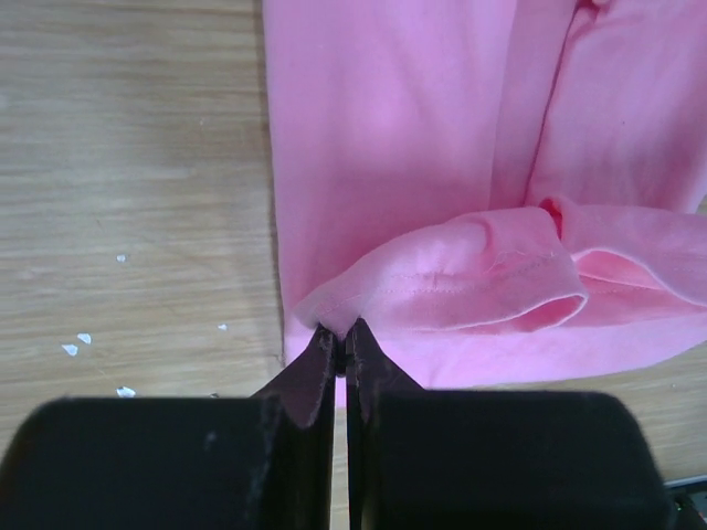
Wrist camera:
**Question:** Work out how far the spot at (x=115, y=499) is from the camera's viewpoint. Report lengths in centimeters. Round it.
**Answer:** 3

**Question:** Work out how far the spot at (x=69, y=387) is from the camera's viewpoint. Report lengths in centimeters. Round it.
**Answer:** 23

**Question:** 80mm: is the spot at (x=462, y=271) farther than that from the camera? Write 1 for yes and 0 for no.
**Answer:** 1

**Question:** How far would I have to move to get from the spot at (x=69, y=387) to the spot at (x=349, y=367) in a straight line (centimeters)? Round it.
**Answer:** 20

